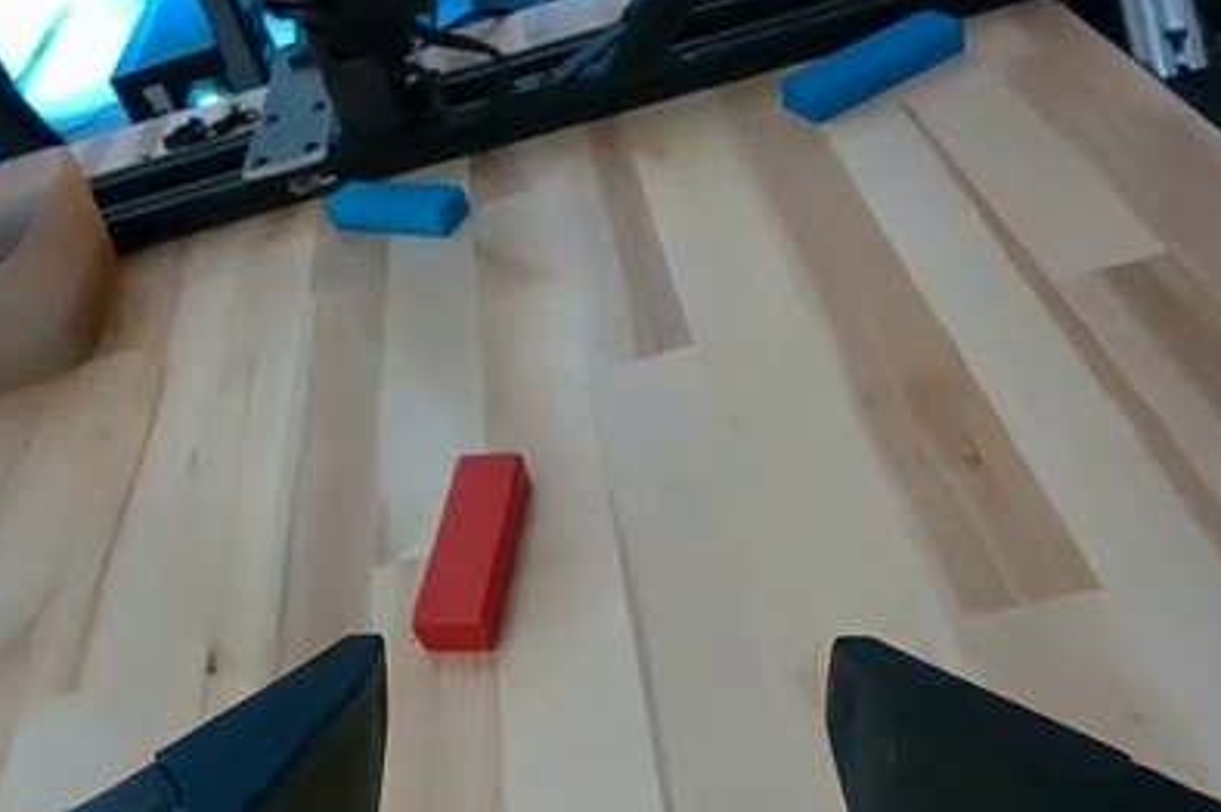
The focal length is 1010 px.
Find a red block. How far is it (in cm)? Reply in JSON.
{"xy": [469, 568], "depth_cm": 32.7}
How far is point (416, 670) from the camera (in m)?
0.323
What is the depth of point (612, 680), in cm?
30.2
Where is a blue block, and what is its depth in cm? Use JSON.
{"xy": [918, 41], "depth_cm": 49.0}
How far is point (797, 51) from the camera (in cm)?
52.9
